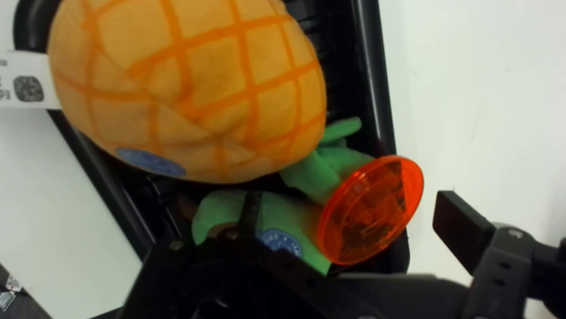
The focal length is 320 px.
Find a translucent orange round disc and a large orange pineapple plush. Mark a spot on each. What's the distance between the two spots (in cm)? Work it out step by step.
Translucent orange round disc: at (372, 205), depth ≈ 16.4 cm
Large orange pineapple plush: at (187, 75), depth ≈ 8.3 cm
Gap in the image plane ≈ 8.2 cm
Depth gap = 16.4 − 8.3 = 8.1 cm
Total distance = √(gap in the image plane² + depth gap²) = √(8.2² + 8.1²) = 11.5 cm
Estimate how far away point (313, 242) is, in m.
0.164
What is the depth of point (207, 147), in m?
0.096
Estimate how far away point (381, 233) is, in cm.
17.8
